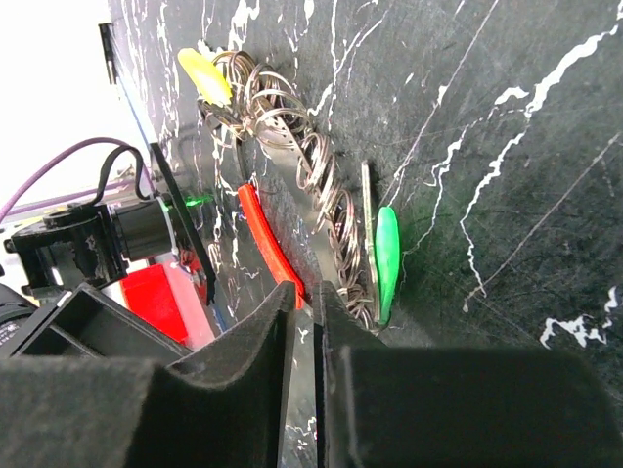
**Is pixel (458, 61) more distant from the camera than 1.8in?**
Yes

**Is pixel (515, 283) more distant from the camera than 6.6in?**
No

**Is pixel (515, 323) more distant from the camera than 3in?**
Yes

